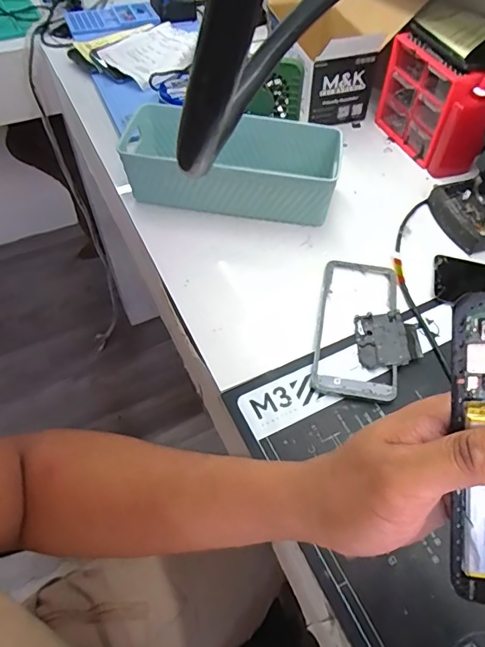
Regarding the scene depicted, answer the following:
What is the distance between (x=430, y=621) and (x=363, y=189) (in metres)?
0.47

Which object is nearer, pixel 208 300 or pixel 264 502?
pixel 264 502

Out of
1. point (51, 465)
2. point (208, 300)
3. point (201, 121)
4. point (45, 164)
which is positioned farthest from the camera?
point (45, 164)

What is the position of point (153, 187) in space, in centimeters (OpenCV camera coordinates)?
(-9.9, -15.4, 53.4)

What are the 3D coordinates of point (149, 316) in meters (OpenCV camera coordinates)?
(-0.266, -0.022, 1.368)

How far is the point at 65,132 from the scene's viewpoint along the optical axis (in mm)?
877

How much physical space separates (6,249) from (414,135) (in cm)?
128.6

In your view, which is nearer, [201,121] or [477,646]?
[201,121]

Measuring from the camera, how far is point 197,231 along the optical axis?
56.2cm

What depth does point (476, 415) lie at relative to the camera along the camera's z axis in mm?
203

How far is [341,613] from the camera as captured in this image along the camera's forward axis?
0.32 meters

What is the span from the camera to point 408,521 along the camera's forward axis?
20.1 centimetres

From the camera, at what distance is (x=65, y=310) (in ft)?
4.99

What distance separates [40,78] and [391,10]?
1.779ft

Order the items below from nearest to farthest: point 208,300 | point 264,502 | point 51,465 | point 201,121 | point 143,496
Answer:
point 201,121
point 264,502
point 143,496
point 51,465
point 208,300

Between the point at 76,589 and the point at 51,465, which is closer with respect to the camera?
the point at 51,465

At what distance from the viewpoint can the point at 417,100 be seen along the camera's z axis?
23.17 inches

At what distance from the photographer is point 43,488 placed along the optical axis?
33.3 cm

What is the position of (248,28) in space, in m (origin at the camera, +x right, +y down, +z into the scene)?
(0.002, -0.095, 0.150)

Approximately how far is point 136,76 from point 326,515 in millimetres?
663

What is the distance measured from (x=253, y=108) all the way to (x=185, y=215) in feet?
0.49

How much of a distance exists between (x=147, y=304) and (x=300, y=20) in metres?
1.06

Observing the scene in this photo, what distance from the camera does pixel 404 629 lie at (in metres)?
0.31
